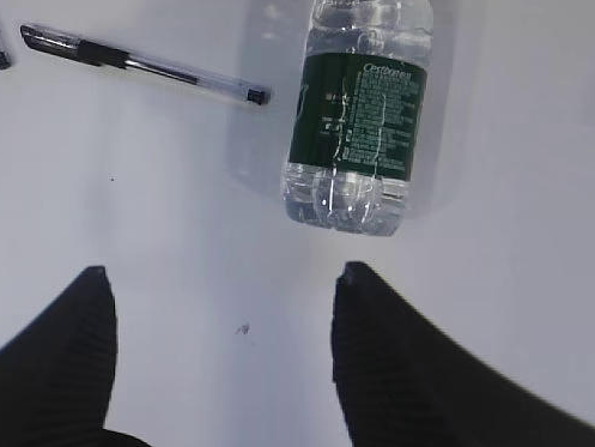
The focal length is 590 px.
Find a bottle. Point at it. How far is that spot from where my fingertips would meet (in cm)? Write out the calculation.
Where the fingertips would meet: pixel (219, 281), depth: about 12.1 cm
Bottle: pixel (346, 177), depth: about 26.9 cm
Ahead = object depth - fingertip depth = 26.9 - 12.1 = 14.8 cm
Right of the fingertips: about 5.7 cm
Down from the fingertips: about -1.7 cm
Total distance = sqrt(ahead^2 + right^2 + down^2) = sqrt(14.8^2 + 5.7^2 + (-1.7)^2) = 16.0 cm
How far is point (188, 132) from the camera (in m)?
0.342
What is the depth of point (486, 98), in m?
0.316
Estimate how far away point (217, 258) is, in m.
0.337
